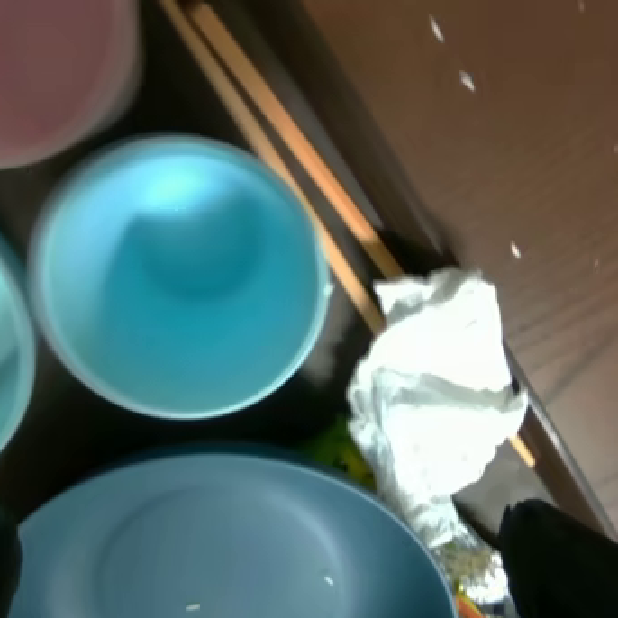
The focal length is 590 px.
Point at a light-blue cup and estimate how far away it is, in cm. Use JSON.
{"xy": [179, 262], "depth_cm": 22.9}
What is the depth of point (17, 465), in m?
0.261
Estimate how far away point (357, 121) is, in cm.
22.6
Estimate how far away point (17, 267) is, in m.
0.217
